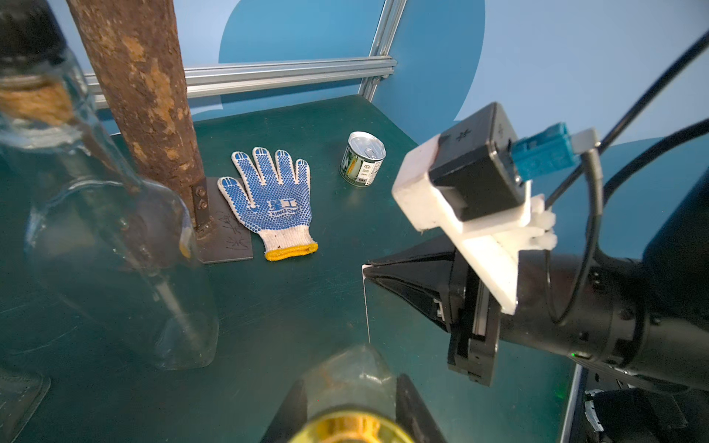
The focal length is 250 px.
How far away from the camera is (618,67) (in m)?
0.398

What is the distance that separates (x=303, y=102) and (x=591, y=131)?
576 mm

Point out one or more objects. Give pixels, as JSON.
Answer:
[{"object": "bottle", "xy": [346, 383]}]

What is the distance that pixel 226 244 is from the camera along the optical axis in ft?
1.043

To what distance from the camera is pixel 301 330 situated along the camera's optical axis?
0.298 metres

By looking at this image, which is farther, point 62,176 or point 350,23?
point 350,23

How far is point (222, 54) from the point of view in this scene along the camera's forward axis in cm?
40.2

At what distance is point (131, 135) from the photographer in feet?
0.654

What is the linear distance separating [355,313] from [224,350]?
157 mm

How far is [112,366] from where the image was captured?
229 millimetres

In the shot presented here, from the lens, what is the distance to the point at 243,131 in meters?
0.442

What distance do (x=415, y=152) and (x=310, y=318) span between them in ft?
0.798

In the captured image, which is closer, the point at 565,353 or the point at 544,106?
the point at 565,353

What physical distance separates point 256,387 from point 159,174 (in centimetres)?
21.5

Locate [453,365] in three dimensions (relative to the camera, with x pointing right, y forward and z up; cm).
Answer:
(6.9, 16.4, -7.7)

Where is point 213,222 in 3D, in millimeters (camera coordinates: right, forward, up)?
(-179, 327, 23)

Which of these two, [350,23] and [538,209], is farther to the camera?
[350,23]

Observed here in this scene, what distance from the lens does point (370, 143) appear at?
1.474 ft
